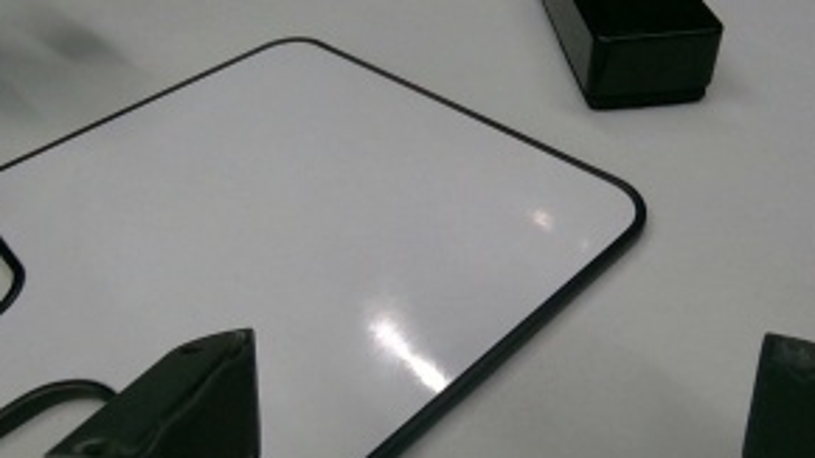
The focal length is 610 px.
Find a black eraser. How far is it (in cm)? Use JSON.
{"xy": [636, 26], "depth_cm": 22.6}
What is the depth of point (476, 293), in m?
0.177
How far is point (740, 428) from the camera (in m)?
0.146
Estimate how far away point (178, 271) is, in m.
0.193
